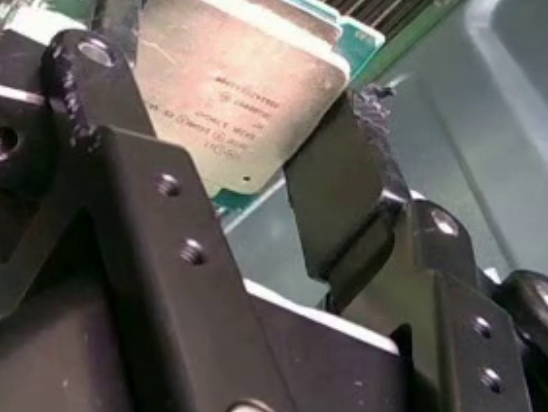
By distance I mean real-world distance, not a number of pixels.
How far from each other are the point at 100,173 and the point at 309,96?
7.0cm

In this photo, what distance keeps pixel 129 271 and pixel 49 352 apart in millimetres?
11

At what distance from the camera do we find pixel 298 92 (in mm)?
148

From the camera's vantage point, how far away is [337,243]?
0.135 metres

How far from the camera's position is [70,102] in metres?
0.098

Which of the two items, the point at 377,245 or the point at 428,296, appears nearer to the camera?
the point at 428,296

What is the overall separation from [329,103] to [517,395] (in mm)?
73

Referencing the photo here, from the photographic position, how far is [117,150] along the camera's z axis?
0.088 m

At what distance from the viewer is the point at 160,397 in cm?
6.8

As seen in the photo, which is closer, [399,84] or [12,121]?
[12,121]

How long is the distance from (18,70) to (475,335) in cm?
7.0

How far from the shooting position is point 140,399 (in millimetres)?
70

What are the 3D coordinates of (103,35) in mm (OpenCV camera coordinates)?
(-27, -27, 118)

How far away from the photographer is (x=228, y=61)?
142 millimetres

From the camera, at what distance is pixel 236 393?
0.226 ft

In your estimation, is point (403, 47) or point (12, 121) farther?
point (403, 47)

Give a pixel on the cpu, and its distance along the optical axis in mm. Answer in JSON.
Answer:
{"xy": [239, 82], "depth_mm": 145}

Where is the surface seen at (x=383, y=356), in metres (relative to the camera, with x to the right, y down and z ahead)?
(0.013, 0.017, 0.096)
